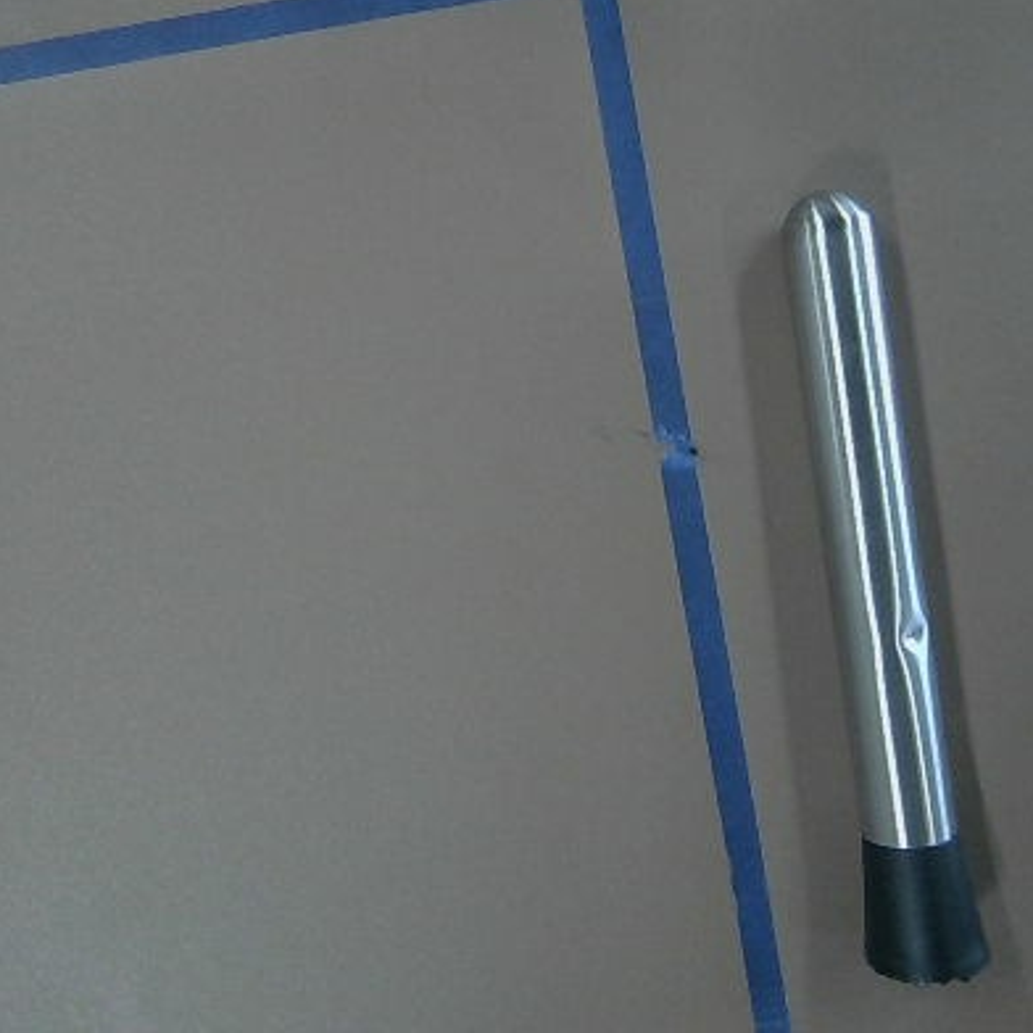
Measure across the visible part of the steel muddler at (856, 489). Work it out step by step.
Actual size: about 21.2 cm
Opposite edges: (812, 197), (931, 981)
Size in the image = sqrt((931 - 812)^2 + (981 - 197)^2) = 793 px
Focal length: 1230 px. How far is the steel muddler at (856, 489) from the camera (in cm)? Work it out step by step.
Distance from the camera = focal length * actual size / size in the image = 1230 * 21.2 / 793 = 32.9 cm
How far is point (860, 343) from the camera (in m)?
0.330
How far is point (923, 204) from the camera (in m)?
0.342
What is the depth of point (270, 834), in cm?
34.7
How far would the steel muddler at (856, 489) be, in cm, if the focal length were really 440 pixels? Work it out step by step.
Distance from the camera = focal length * actual size / size in the image = 440 * 21.2 / 793 = 11.8 cm
